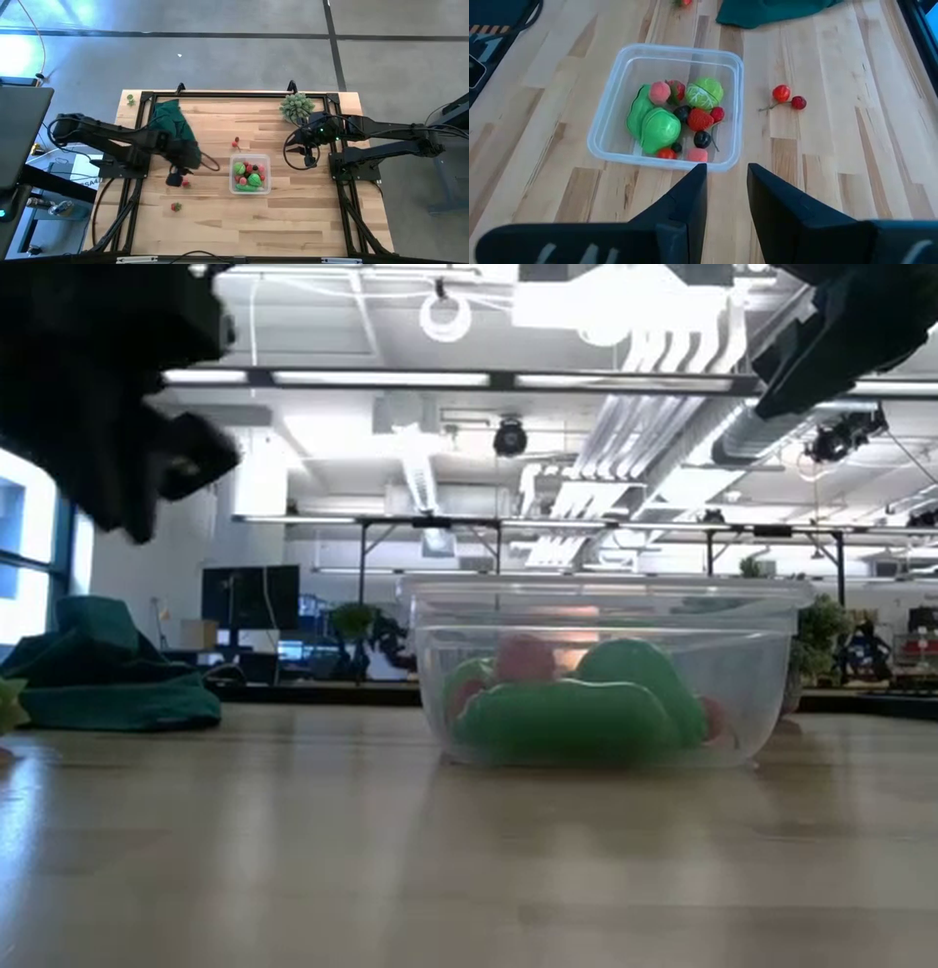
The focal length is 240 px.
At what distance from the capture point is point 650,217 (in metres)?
0.060

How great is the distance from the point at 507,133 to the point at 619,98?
0.548 feet

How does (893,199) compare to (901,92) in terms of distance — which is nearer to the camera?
(893,199)

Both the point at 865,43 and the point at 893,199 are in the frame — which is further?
the point at 865,43

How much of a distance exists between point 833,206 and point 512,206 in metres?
0.411

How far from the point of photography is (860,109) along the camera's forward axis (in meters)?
0.376

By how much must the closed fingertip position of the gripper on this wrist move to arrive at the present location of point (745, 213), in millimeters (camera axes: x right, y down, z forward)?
(40, 83, 191)

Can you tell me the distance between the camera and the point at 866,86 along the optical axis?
1.303ft

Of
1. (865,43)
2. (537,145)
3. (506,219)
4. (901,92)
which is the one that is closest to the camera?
(506,219)

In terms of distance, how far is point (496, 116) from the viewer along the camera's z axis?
35.5 centimetres

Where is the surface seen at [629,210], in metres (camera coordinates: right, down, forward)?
(-0.096, 0.098, 0.299)

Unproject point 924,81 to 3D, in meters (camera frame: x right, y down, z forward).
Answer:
(0.378, -0.091, 0.407)

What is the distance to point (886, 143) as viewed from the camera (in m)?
0.350

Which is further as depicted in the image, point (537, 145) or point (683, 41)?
point (683, 41)

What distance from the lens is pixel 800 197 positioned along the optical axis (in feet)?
0.233

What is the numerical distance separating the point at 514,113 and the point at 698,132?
0.941 feet

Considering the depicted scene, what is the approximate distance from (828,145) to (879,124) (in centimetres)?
9.5

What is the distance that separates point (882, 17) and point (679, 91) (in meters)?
0.460

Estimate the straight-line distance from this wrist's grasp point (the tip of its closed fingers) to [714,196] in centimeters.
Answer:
20.9

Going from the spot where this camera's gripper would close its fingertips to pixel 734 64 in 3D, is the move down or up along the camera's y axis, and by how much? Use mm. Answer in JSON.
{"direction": "up", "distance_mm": 129}

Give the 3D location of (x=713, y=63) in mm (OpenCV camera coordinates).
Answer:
(12, -115, 389)

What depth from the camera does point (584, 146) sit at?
0.337 metres

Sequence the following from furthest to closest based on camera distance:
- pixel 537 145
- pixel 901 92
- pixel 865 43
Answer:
pixel 865 43 → pixel 901 92 → pixel 537 145

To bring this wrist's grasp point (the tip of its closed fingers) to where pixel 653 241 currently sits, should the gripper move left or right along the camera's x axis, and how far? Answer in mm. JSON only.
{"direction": "left", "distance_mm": 18}

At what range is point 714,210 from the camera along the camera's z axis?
301mm

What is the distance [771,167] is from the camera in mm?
328

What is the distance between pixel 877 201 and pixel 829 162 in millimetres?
75
